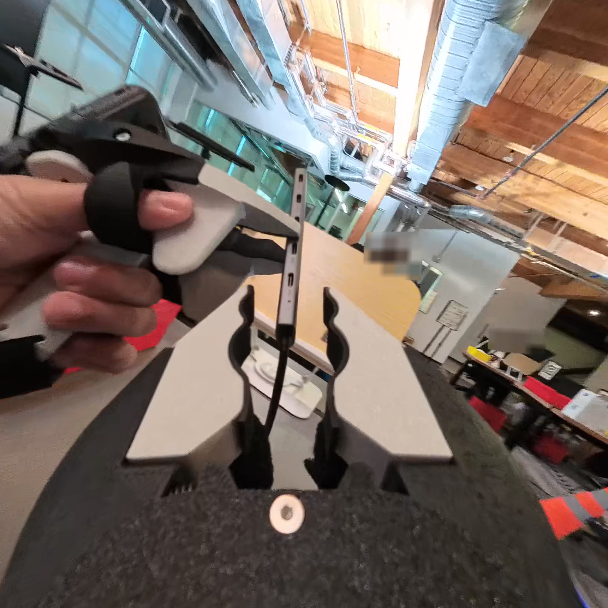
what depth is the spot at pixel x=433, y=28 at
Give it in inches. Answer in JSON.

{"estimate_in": 100.3}

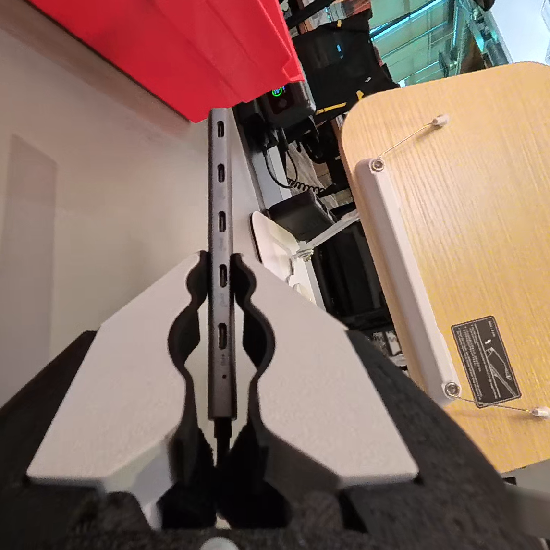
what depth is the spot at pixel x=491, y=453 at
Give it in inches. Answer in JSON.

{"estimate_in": 13.0}

